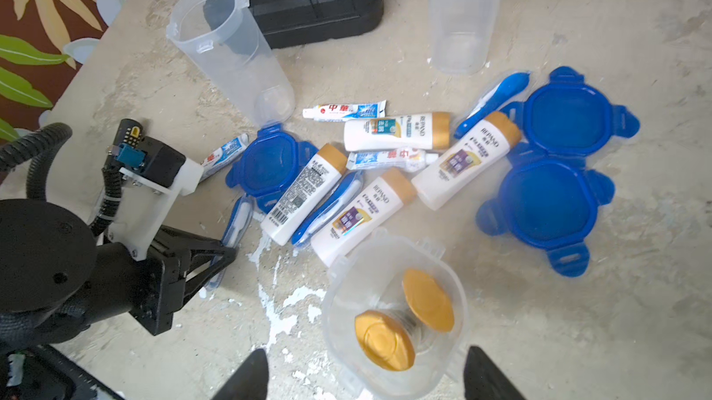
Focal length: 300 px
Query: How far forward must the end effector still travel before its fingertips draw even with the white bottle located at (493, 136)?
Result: 23.8 centimeters.
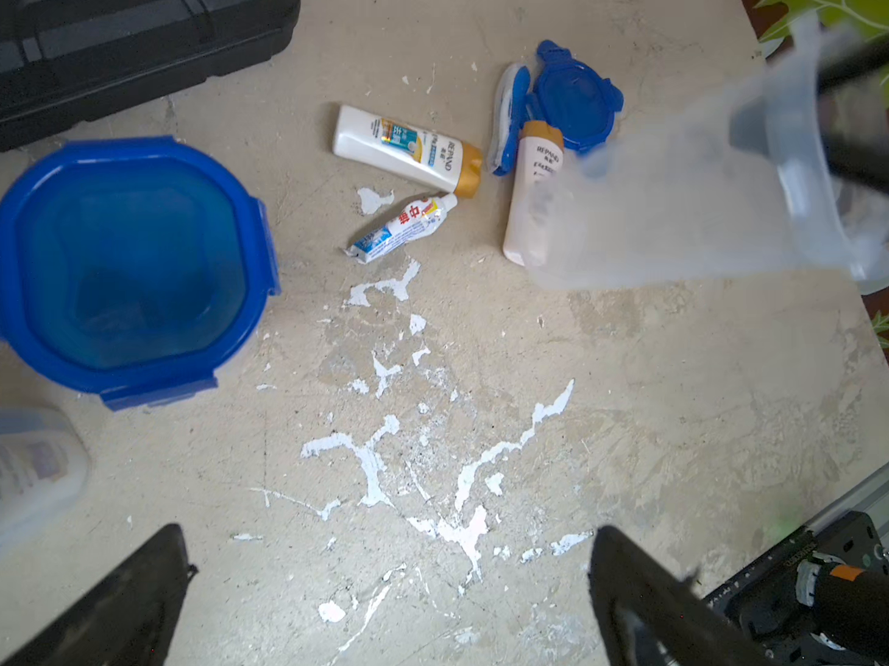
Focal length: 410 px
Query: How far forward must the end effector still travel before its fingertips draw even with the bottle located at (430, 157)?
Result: 27.4 centimeters.
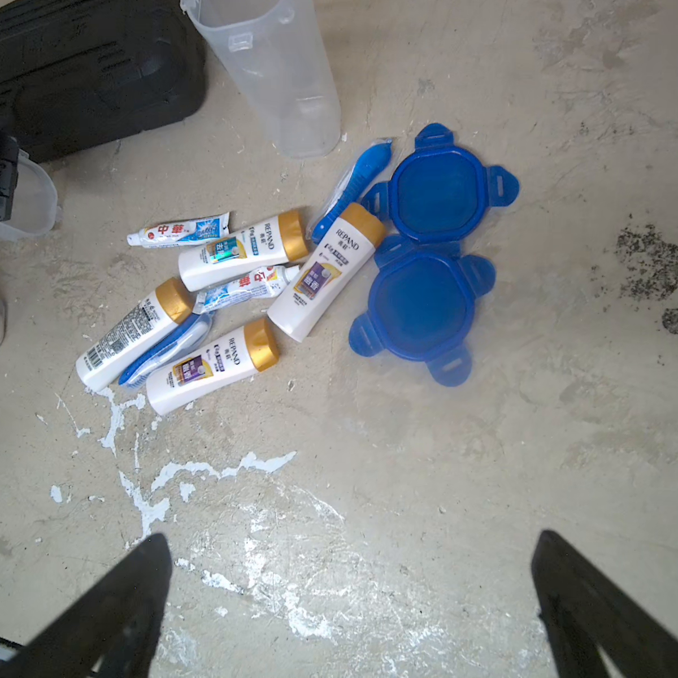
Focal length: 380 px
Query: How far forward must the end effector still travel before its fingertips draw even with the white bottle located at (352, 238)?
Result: 25.7 centimeters.
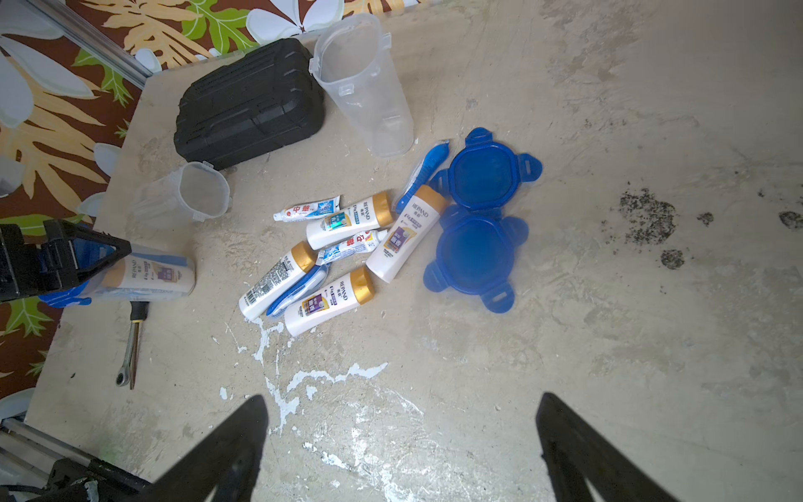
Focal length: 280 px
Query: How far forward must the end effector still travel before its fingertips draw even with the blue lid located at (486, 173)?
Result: 28.6 centimeters.
